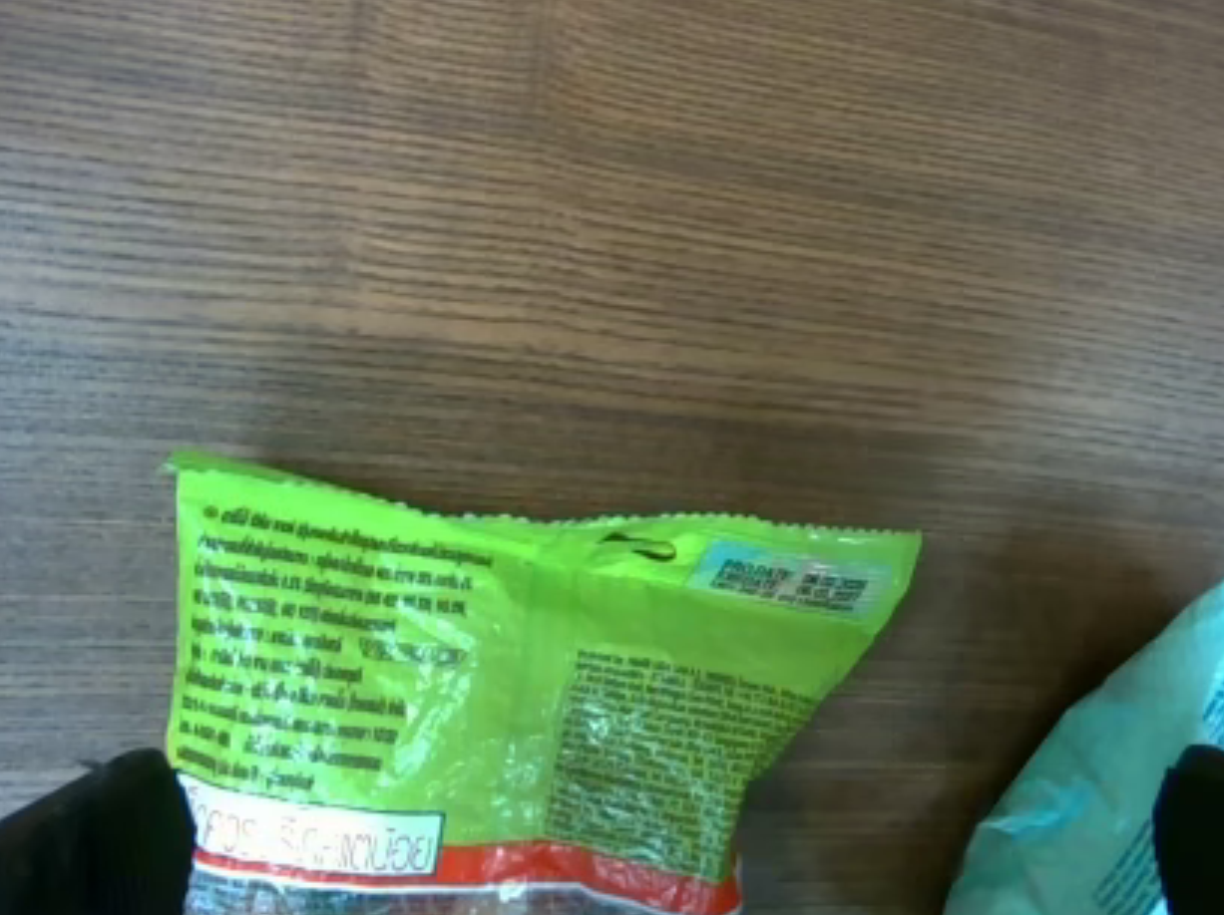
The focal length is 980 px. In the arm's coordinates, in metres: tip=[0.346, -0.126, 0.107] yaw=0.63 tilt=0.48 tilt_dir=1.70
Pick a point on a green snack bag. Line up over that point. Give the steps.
Green snack bag: at (492, 698)
Spot straight below the gripper: (555, 619)
Gap right in the picture ≈ -0.012 m
Gap up in the picture ≈ -0.013 m
Picture right, in the arm's axes = (cos(yaw), sin(yaw)) = (cos(0.63), sin(0.63)) = (0.808, 0.589)
Picture up, in the arm's axes = (-sin(yaw), cos(yaw)) = (-0.589, 0.808)
Move = gap right × picture right + gap up × picture up = -0.012 × (0.808, 0.589) + (-0.013) × (-0.589, 0.808) = (-0.002, -0.018) m
Target = tip + move = (0.346, -0.126) + (-0.002, -0.018) = (0.344, -0.144) m
Distance to move = √((-0.002)² + (-0.018)²) = 0.018 m
Lined up before moving (within 0.02 m)? 0.018 < 0.02, so yes
